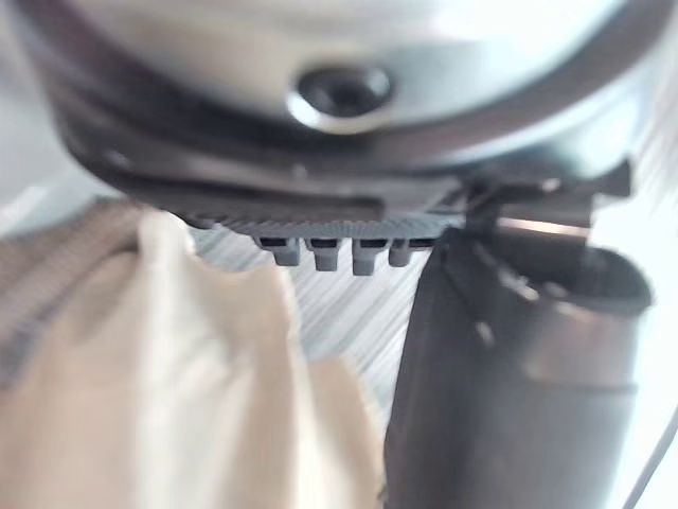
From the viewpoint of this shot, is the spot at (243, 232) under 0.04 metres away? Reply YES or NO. NO
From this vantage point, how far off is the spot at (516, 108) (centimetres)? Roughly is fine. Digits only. 5
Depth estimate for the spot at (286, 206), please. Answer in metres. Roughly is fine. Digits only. 0.06
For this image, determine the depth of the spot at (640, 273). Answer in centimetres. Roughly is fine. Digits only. 5
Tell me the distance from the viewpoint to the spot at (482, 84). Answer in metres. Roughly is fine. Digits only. 0.05
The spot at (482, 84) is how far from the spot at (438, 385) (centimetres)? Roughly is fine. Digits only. 5
